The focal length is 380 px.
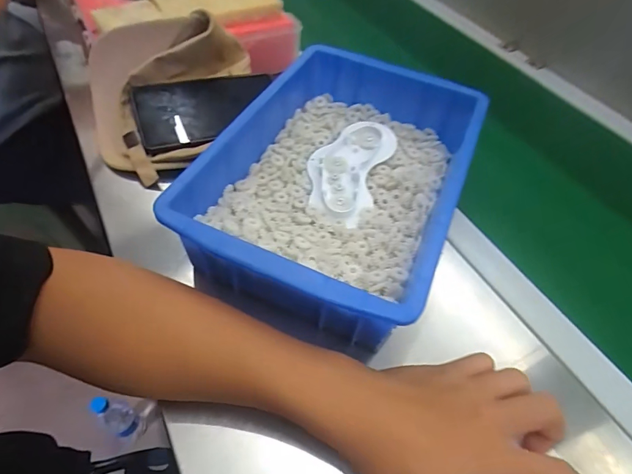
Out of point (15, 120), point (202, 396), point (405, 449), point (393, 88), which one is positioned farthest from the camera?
point (15, 120)

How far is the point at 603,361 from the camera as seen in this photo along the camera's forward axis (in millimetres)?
319

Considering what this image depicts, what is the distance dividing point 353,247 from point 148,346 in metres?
0.178

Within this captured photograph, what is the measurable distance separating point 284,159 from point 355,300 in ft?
0.681

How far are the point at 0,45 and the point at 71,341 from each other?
725 mm

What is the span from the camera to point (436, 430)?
0.233 meters

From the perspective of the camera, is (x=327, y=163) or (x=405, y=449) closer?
(x=405, y=449)

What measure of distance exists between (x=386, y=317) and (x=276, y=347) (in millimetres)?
77

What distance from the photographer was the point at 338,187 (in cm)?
38.4

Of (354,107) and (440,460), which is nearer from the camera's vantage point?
(440,460)

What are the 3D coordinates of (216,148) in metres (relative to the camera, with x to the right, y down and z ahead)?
(-0.085, -0.075, 0.324)

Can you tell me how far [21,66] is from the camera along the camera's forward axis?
2.202 ft

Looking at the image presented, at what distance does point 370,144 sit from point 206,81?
8.55 inches

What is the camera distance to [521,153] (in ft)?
1.763

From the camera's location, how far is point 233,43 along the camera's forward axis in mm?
486

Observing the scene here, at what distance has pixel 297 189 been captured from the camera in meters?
0.386

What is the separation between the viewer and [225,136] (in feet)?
1.089

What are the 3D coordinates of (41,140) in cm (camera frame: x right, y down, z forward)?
(-47.7, -16.9, 66.2)

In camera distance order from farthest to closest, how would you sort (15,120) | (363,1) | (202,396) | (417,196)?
(363,1), (15,120), (417,196), (202,396)

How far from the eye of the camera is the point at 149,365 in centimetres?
25.0

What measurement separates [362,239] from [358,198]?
0.048 metres

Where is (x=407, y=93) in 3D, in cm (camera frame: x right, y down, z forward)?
(10.4, -16.3, 43.3)

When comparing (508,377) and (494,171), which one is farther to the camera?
(494,171)
